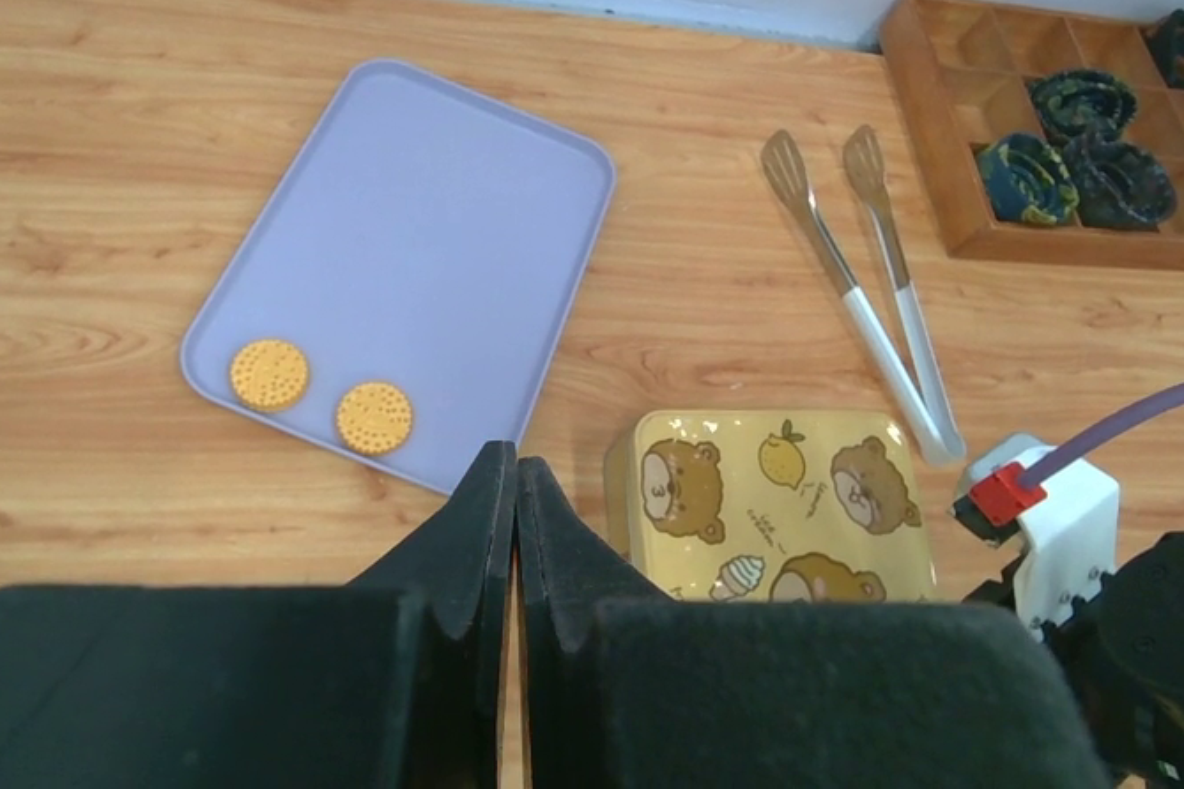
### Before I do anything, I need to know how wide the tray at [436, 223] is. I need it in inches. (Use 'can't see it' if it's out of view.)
8.8

